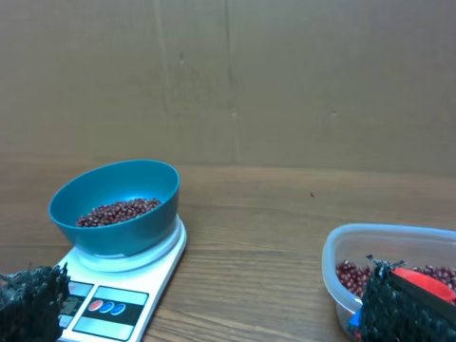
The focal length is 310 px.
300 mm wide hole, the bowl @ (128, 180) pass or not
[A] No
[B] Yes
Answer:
B
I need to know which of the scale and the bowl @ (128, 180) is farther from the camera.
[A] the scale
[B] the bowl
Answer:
B
